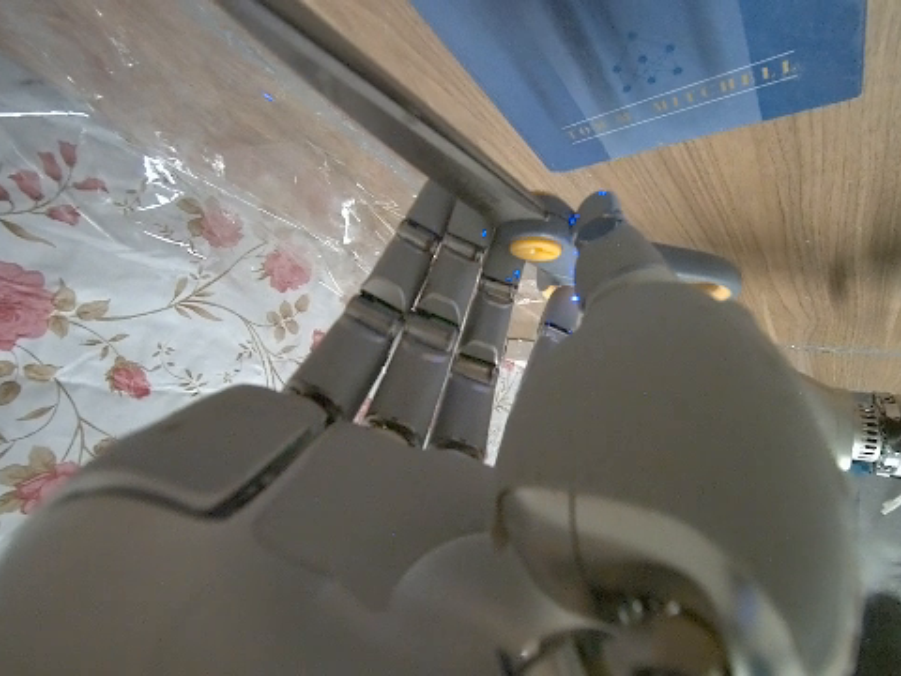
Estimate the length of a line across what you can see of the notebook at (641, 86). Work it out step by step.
Physical size: about 17.5 cm
Opposite edges: (481, 86), (860, 86)
Size in pixels = 860 - 481 = 379 px
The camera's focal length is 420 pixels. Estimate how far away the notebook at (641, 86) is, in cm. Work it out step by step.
Depth = focal length * physical size / size in pixels = 420 * 17.5 / 379 = 19.4 cm
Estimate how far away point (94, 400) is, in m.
0.454
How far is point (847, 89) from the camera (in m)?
0.183
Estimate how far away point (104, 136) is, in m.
0.435
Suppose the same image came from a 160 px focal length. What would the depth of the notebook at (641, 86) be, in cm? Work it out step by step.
Depth = focal length * physical size / size in pixels = 160 * 17.5 / 379 = 7.4 cm
